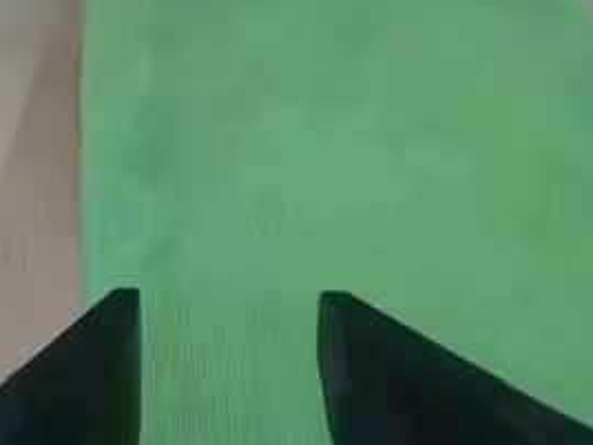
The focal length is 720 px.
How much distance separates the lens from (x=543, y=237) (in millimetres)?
237

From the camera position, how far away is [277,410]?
0.673 ft

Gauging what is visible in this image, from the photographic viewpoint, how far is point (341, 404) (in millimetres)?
104

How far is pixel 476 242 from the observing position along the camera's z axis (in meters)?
0.24

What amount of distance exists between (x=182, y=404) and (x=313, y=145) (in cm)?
10.3

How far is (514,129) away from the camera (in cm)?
26.2

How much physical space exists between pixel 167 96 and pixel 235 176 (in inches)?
1.91

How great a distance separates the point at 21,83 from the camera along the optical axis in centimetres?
28.0

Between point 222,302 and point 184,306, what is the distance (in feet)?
0.04

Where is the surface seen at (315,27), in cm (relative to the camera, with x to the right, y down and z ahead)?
(0.7, -7.8, 29.5)

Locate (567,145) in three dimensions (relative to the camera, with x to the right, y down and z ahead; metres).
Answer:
(0.089, -0.026, 0.258)

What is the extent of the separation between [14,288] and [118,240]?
3.8 centimetres

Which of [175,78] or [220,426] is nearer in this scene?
[220,426]

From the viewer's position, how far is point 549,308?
0.22m

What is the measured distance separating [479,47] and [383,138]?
0.190 feet

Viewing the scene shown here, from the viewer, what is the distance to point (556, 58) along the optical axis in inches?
11.06

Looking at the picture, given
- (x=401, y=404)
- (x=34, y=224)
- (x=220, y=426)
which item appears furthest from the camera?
(x=34, y=224)

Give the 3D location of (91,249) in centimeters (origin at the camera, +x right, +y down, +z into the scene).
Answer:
(-6.8, 0.9, 23.5)

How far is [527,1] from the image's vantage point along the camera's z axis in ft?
0.98

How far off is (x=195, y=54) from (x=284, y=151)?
0.205 ft

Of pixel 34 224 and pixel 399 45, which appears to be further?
pixel 399 45

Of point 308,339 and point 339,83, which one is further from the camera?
point 339,83

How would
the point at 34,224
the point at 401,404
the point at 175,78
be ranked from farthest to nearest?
1. the point at 175,78
2. the point at 34,224
3. the point at 401,404
